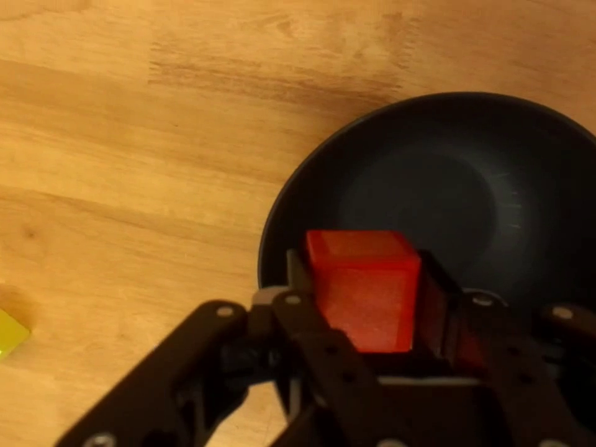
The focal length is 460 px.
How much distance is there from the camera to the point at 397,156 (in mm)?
255

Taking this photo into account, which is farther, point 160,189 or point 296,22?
point 160,189

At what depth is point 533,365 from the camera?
9.4cm

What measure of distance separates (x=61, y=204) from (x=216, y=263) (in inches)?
4.19

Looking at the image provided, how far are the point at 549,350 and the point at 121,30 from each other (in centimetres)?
24.2

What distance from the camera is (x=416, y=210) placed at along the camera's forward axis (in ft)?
0.882

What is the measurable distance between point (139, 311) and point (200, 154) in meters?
0.125

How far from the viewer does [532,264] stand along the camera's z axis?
26.0 cm

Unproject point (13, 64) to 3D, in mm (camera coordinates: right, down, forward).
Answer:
(-161, -90, 251)

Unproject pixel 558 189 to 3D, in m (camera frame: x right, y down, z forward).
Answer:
(0.126, -0.017, 0.228)

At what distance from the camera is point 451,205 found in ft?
0.872

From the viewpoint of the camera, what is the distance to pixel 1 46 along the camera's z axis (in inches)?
9.72

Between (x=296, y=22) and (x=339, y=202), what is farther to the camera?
(x=339, y=202)

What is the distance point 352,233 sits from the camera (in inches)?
6.90

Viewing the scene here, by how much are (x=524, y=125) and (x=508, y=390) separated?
149 millimetres

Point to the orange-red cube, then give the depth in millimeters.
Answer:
(366, 303), 155 millimeters

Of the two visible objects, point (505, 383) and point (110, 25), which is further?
point (110, 25)

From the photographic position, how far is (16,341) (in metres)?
0.317
